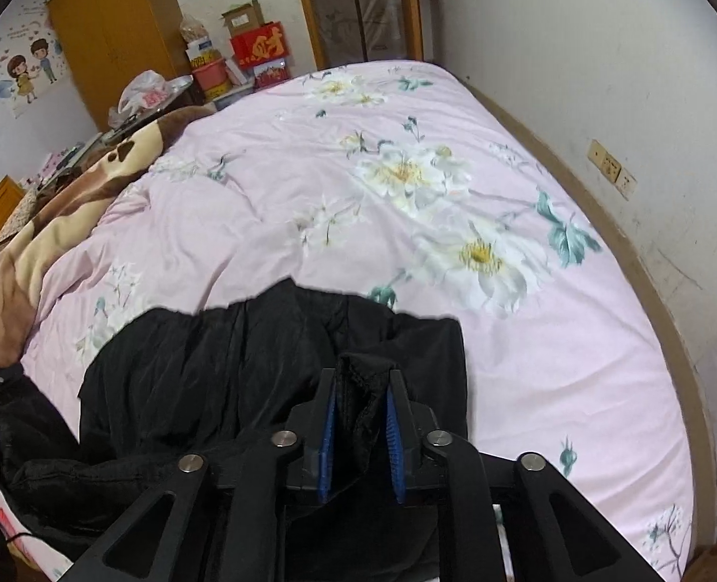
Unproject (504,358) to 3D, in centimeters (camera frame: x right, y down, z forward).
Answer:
(15.2, 7.0, 29.1)

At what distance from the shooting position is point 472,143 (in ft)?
1.508

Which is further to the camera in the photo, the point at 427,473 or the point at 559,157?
the point at 559,157

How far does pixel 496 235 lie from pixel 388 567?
36.8 cm

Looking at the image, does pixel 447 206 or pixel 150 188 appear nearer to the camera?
pixel 447 206

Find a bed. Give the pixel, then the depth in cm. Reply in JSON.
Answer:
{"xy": [585, 367], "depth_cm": 25.0}

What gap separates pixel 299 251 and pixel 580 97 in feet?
4.024

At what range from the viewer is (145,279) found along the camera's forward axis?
1.565ft

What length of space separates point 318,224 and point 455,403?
1.058 feet

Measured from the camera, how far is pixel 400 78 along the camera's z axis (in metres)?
0.715

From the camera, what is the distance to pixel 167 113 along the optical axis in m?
1.274

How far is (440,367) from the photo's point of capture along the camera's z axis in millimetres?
241

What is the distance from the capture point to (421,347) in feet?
0.814

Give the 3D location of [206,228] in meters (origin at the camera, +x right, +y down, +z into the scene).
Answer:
(-0.271, -0.114, 0.496)

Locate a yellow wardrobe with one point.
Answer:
(111,33)

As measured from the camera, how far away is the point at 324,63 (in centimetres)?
207.0

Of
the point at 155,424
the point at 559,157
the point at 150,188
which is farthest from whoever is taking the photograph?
the point at 559,157

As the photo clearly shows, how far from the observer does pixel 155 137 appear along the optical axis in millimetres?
749

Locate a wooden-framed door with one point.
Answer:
[361,12]

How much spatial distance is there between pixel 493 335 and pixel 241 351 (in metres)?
0.270
